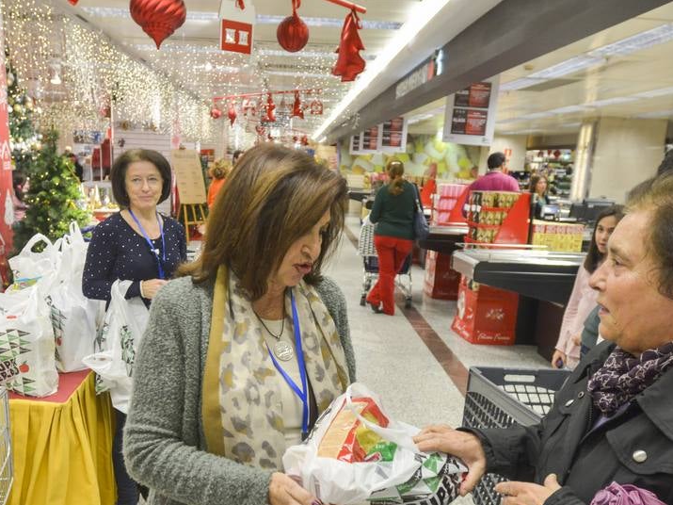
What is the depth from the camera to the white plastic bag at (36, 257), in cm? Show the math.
Edges: (55, 243), (13, 285)
Physical span across the line of sight: about 32.2 cm
Span in the image = sqrt((55 - 13)^2 + (285 - 243)^2) = 59 px
Focal length: about 640 px
Distance = focal length * physical span / span in the image = 640 * 32.2 / 59 = 349.3 cm
